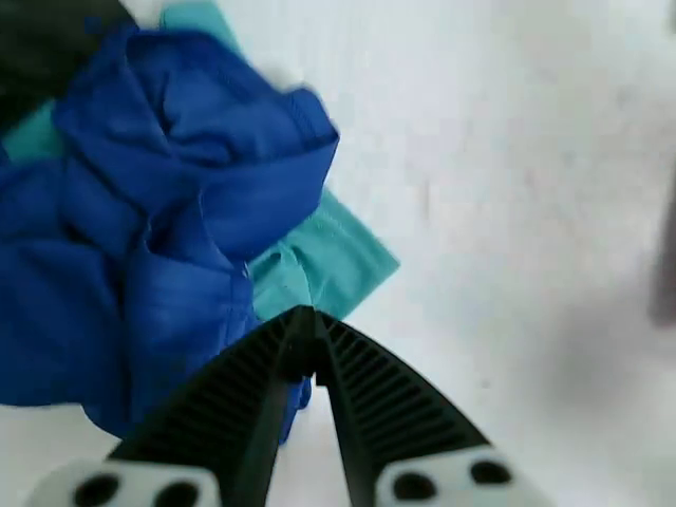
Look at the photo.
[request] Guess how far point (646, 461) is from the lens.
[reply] Approximately 26.1 centimeters
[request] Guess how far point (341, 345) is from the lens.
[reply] Approximately 11.5 centimeters
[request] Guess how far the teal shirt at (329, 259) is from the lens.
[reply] Approximately 24.8 centimeters
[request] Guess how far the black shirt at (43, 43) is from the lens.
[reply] Approximately 21.9 centimeters
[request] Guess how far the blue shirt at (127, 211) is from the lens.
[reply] Approximately 19.7 centimeters
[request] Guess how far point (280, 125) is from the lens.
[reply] Approximately 20.6 centimeters
